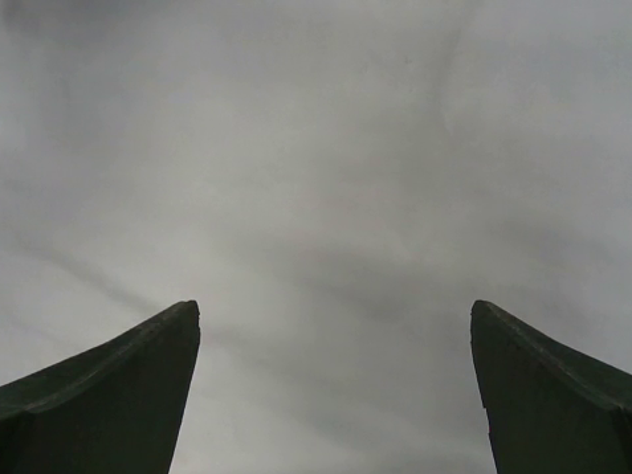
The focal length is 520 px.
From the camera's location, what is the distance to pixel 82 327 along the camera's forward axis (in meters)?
0.28

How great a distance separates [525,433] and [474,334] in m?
0.04

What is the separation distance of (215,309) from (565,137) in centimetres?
16.0

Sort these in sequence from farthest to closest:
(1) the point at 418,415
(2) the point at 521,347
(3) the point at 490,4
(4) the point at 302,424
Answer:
(4) the point at 302,424
(1) the point at 418,415
(3) the point at 490,4
(2) the point at 521,347

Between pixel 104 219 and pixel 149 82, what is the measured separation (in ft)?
0.23

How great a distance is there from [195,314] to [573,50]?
144 millimetres

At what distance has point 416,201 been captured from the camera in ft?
0.64

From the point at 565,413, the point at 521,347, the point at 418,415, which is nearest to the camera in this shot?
the point at 565,413

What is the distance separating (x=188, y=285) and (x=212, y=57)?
0.10m

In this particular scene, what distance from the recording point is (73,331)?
0.28m

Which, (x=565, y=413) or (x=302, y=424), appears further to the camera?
(x=302, y=424)

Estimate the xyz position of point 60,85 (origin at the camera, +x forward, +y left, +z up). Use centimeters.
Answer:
(25.8, 12.4, 7.4)

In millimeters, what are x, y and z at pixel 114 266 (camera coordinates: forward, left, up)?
(261, 99, -15)

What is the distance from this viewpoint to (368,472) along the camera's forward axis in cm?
22.1

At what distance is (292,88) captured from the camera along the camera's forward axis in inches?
8.16

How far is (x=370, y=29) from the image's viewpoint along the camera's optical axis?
191 mm

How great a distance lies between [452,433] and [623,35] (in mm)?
154

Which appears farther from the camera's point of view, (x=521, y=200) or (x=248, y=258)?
(x=248, y=258)

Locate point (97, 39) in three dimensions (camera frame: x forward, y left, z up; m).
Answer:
(0.244, 0.101, 0.091)

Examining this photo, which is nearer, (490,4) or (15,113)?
(490,4)

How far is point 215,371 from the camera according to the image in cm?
24.5

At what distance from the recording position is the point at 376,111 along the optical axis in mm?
195

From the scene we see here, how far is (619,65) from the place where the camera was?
0.527 ft
